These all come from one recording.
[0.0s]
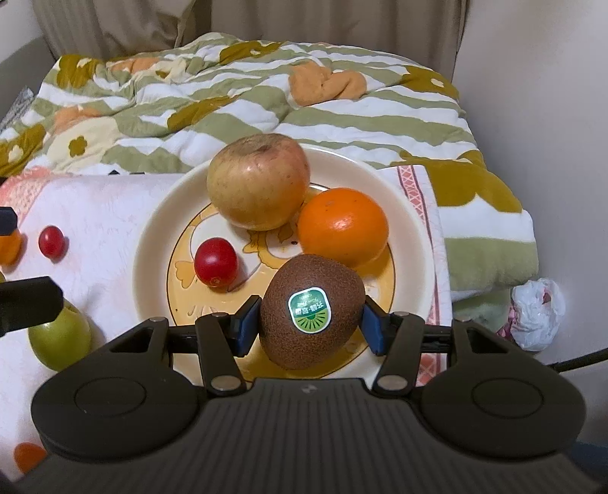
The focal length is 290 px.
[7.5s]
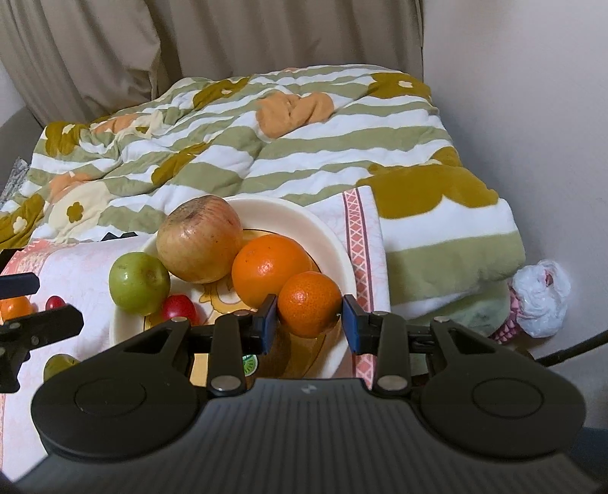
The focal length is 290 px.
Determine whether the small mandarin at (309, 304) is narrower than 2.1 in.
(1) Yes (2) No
1
